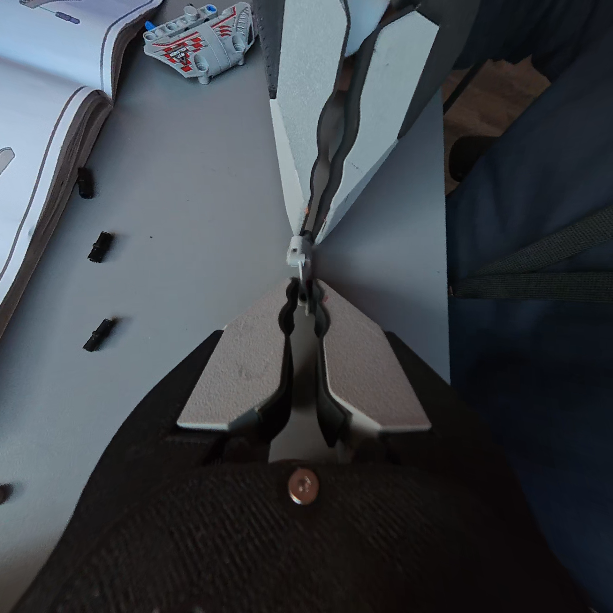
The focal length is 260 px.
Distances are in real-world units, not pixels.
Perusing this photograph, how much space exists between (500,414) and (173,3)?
1.158ft

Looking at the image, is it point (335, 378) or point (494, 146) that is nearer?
point (335, 378)

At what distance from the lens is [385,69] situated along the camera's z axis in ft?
0.361

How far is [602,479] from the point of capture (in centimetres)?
11.7

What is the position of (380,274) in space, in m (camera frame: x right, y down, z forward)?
(0.049, -0.021, 0.171)

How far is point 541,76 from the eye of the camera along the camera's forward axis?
158.7 cm

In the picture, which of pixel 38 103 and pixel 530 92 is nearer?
pixel 38 103

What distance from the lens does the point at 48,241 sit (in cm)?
12.9

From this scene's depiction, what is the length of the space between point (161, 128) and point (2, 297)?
0.402 ft

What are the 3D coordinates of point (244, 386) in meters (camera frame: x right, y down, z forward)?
(-0.018, 0.023, 0.074)

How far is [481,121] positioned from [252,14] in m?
1.771

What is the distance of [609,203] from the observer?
0.449 feet

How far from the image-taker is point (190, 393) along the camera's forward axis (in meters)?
0.072

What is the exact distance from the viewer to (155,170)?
15.1cm

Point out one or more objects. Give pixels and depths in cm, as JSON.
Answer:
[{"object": "open instruction booklet", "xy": [30, 109], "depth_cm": 12.5}, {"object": "black strap", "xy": [530, 265], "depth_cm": 15.8}, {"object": "grey worktop", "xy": [185, 172], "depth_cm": 15.5}]

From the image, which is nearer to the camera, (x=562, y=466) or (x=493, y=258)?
(x=562, y=466)

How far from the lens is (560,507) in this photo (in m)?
0.131

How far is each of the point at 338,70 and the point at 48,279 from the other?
164 millimetres
